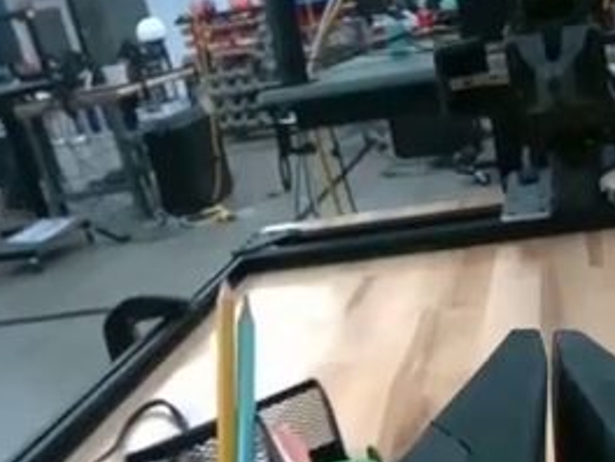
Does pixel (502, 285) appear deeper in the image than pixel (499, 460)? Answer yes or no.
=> yes
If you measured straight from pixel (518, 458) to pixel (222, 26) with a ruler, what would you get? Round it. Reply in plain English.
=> Estimated: 4.84 metres.
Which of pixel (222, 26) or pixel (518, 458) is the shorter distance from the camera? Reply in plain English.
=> Pixel (518, 458), by the look of it.
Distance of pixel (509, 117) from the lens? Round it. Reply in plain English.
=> Looks like 0.63 metres.
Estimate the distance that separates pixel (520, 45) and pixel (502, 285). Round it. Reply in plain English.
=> approx 0.22 metres
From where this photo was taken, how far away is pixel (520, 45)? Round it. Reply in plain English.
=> Close to 0.57 metres.
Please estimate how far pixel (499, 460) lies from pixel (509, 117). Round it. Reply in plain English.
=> About 0.60 metres apart.
